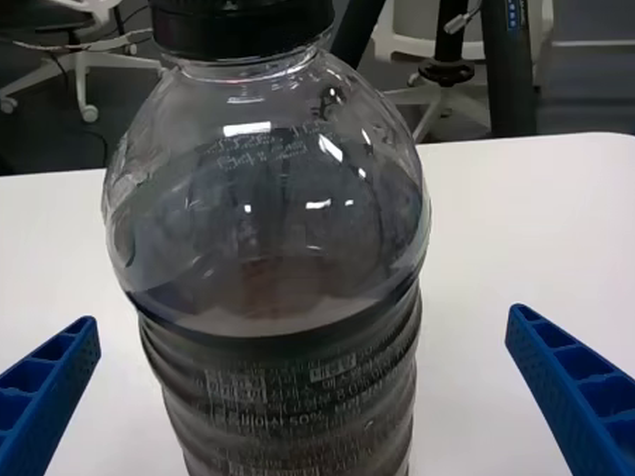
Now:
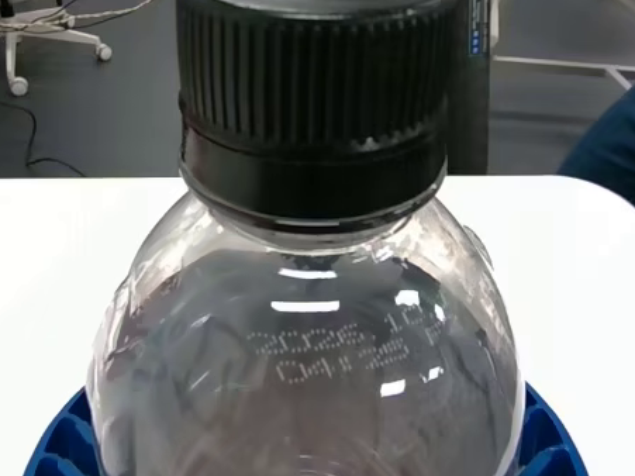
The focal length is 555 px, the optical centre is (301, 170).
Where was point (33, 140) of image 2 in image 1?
[105, 162]
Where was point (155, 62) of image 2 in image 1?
hidden
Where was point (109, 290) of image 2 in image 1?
hidden
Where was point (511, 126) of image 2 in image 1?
[578, 112]
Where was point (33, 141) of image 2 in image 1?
[105, 164]
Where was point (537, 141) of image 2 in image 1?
[606, 125]
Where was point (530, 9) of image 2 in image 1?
out of view
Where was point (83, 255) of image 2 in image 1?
hidden
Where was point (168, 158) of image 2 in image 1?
hidden
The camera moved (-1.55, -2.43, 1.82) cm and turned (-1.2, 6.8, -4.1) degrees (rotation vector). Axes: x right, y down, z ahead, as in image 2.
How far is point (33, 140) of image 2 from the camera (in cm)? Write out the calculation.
Same point in image 1: (105, 162)
Lens distortion: small
Corrected for the turn = (105, 162) rotated by (1.2, -6.8, 4.1) degrees = (29, 132)
Shift in y = 132 − 140 = -8 px, too small to triangulate
Depth by eye ≈ 180.2 cm
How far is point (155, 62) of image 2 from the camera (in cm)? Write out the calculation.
Same point in image 1: hidden, so can't triangulate
Depth by eye ≈ 233.2 cm
